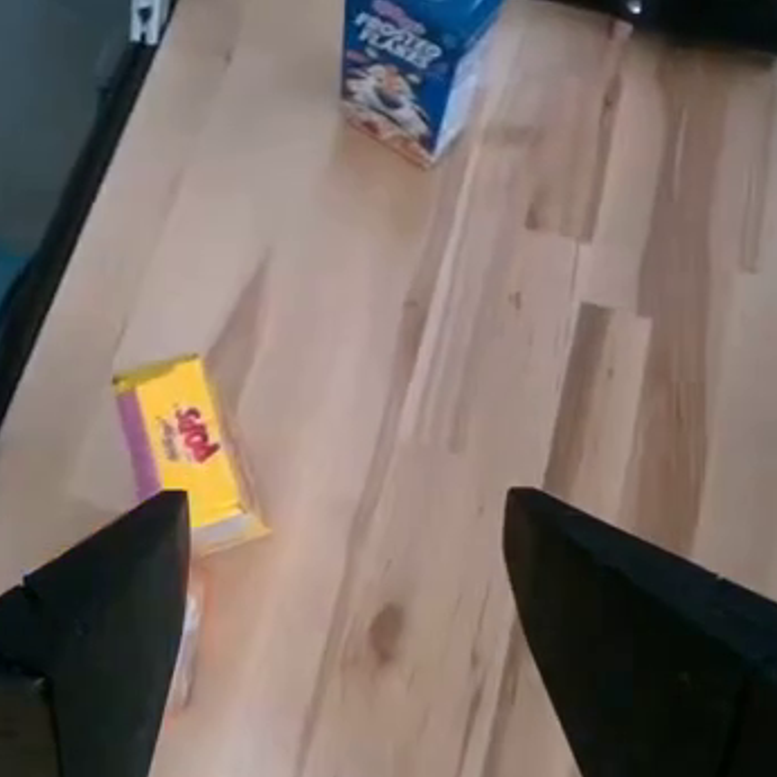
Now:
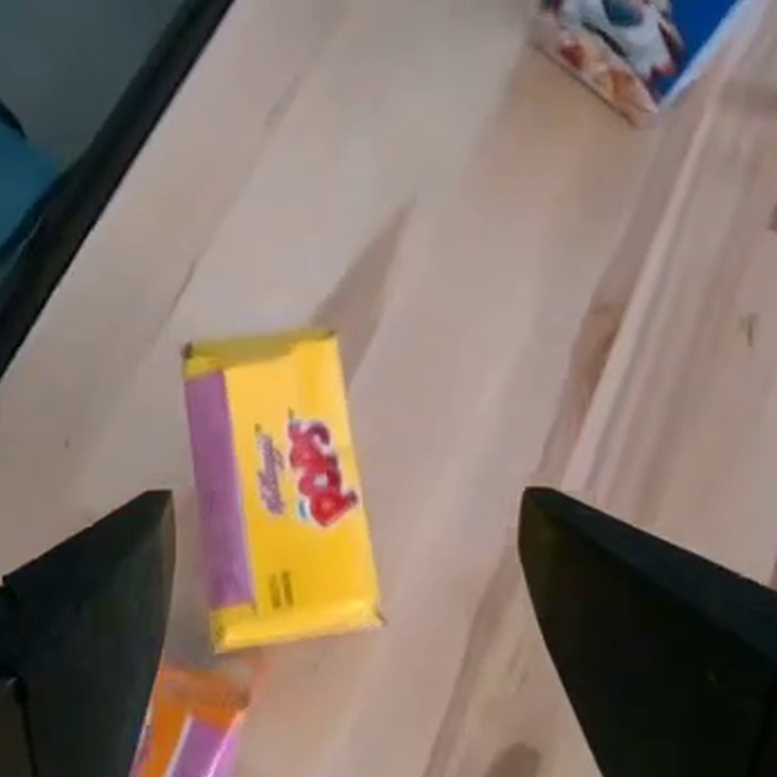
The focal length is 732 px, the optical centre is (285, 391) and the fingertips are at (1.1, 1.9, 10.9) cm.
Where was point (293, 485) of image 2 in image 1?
[181, 443]
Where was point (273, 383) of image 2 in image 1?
[165, 389]
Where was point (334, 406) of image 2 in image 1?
[202, 396]
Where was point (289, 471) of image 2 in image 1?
[178, 436]
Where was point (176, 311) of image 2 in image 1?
[119, 349]
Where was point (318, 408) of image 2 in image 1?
[193, 399]
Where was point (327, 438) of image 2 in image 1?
[198, 415]
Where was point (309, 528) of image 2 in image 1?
[194, 466]
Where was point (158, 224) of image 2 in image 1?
[97, 292]
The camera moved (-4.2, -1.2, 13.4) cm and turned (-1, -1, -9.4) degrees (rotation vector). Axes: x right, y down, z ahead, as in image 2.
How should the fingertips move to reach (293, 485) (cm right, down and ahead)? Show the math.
Same point in image 1: (181, 443)
Lens distortion: small
Corrected for the turn = (181, 443) rotated by (1, 1, 9.4) degrees = (188, 414)
Disparity in x = 188 − 293 = -105 px
Pixels from centre = 188 − 285 = -97 px
Depth = (focal length × move right − pixels from centre × move ahead) / disparity = (732 × (-4.2) − (-97) × 13.4) / (-105) = (-3074.4 − (-1299.8)) / (-105) = -1774.6 / (-105) = 16.9 cm
Right of the camera = (x − centre x) × depth / focal length = (293 − 285) × 16.9 / 732 = 0.2 cm
Down from the camera = (y − centre y) × depth / focal length = (485 − 391) × 16.9 / 732 = 2.2 cm
Offset = (right, down, depth) − fingertips = (0.2, 2.2, 16.9) − (1.1, 1.9, 10.9) = (-0.9, 0.3, 6.0) cm
If I closed now, would that point be between the fingertips? no
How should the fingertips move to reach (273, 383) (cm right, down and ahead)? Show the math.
Same point in image 1: (165, 389)
Lens distortion: small
Corrected for the turn = (165, 389) rotated by (1, 1, 9.4) degrees = (181, 358)
Disparity in x = 181 − 273 = -92 px
Pixels from centre = 181 − 285 = -104 px
Depth = (focal length × move right − pixels from centre × move ahead) / disparity = (732 × (-4.2) − (-104) × 13.4) / (-92) = (-3074.4 − (-1393.6)) / (-92) = -1680.8 / (-92) = 18.3 cm
Right of the camera = (x − centre x) × depth / focal length = (273 − 285) × 18.3 / 732 = -0.3 cm
Down from the camera = (y − centre y) × depth / focal length = (383 − 391) × 18.3 / 732 = -0.2 cm
Offset = (right, down, depth) − fingertips = (-0.3, -0.2, 18.3) − (1.1, 1.9, 10.9) = (-1.4, -2.1, 7.4) cm
If I closed now, would that point be between the fingertips? no
